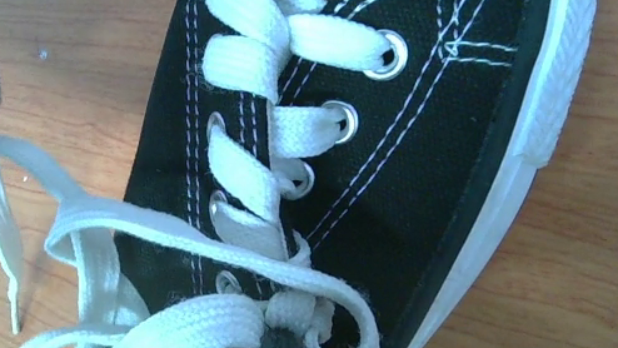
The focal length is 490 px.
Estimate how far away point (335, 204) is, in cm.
10.1
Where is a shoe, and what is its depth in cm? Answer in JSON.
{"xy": [374, 49], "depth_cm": 9.1}
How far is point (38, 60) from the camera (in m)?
0.194
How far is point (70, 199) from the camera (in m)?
0.110
